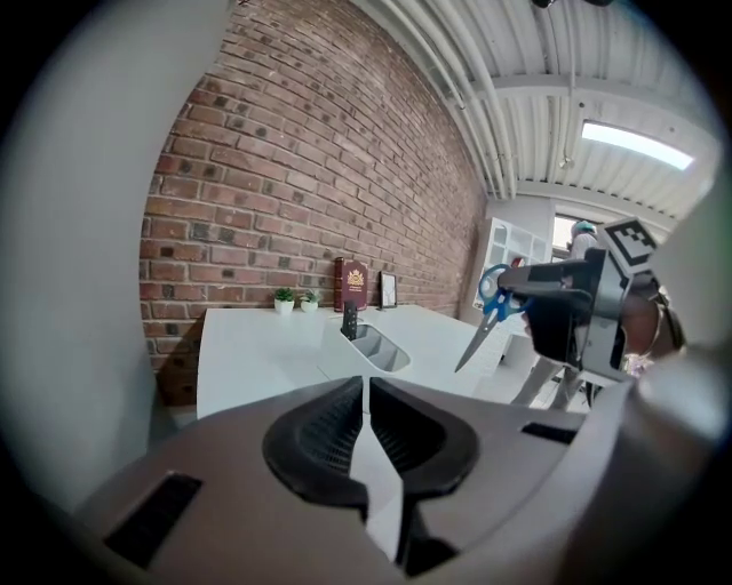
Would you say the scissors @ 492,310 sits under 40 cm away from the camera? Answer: Yes
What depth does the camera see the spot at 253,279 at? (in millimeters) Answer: The spot at 253,279 sits about 519 mm away.
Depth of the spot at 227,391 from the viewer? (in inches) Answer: The depth is 7.9 in.
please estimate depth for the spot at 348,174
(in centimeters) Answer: Close to 65.5 cm.
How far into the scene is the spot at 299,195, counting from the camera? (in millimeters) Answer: It's about 548 mm away.
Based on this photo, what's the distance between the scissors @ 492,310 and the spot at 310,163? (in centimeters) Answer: 70.6 cm
